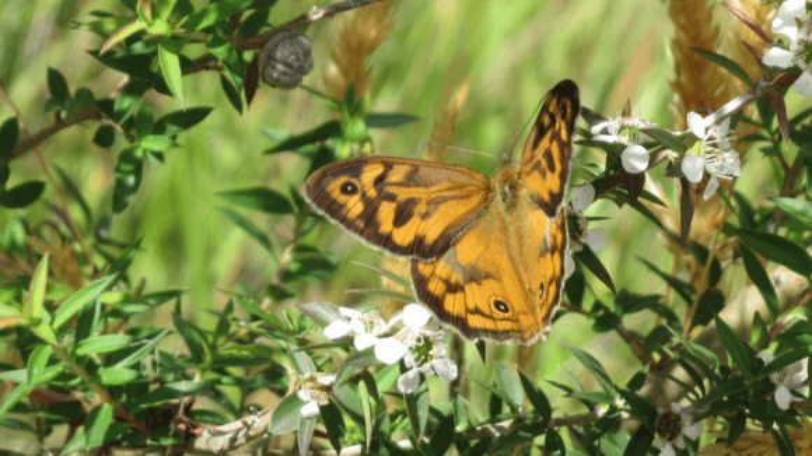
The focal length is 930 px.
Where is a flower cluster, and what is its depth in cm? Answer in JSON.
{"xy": [398, 344], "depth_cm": 14.1}
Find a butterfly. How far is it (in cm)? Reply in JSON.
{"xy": [469, 225], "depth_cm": 18.1}
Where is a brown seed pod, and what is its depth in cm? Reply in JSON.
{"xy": [286, 59], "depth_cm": 17.0}
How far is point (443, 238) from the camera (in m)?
0.175
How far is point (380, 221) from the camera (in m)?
0.170
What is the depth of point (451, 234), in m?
0.177
